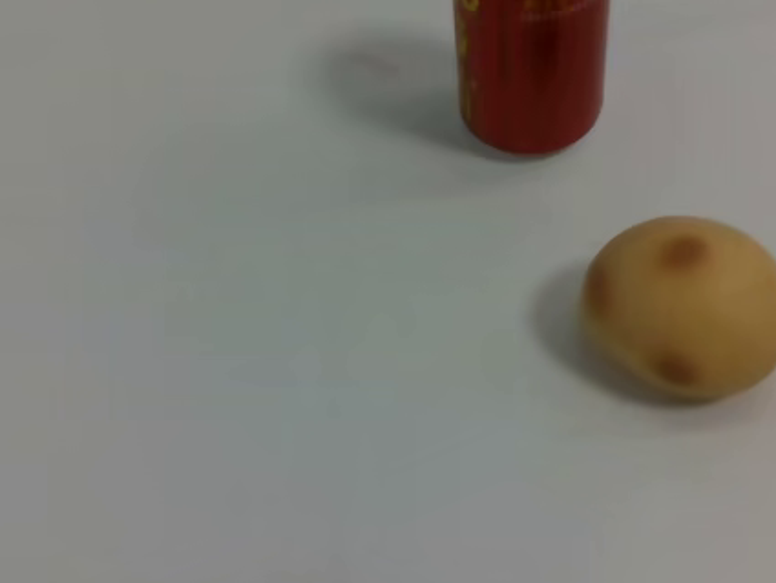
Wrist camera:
Input: Can you tell how far the can at (532, 10) is from the camera? Tell me briefly.
Output: Its depth is about 16.8 inches.
Input: left/right distance from the fingertips to the can at (532, 10)
Tell me briefly.
Output: Just about 1.8 inches to the right.
